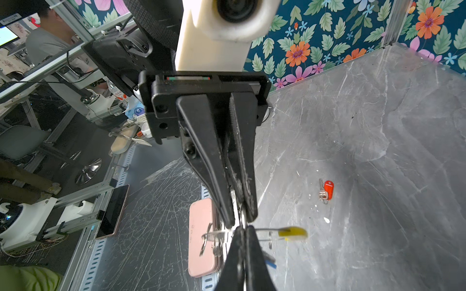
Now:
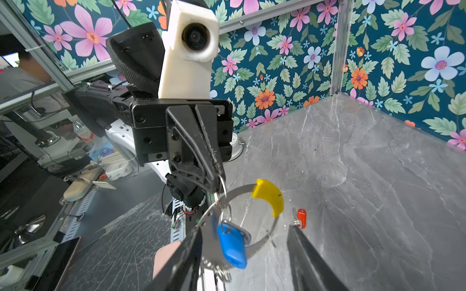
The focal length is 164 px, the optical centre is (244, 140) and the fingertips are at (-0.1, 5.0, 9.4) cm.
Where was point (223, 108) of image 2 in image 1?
[259, 87]
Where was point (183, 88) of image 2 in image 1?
[210, 62]
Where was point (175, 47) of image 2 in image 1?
[200, 23]
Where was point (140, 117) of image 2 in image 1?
[162, 107]
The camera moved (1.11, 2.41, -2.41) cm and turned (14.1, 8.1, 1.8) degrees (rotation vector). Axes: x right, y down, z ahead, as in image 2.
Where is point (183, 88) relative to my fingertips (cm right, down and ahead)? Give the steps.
Match in image 1: (210, 62)
Lens distortion: small
Without the rotation = (210, 62) rotated by (-14.1, -8.1, -1.8) degrees = (187, 107)
Disparity in y = 107 - 88 = 19 px
Pixels from centre = 107 - 140 = -33 px
Depth = (focal length * move down - pixels from centre * move ahead) / disparity = (164 * 2.41 - (-33) * (-2.41)) / 19 = (395.24 - 79.53) / 19 = 315.71 / 19 = 16.6 cm
Right of the camera ≈ -6.1 cm
Down from the camera ≈ -5.0 cm
Offset = (right, down, depth) - fingertips = (-6.1, -5.0, 16.6) - (-0.1, 5.0, 9.4) = (-6.0, -10.0, 7.2) cm
Would the fingertips close on that exact spot? no
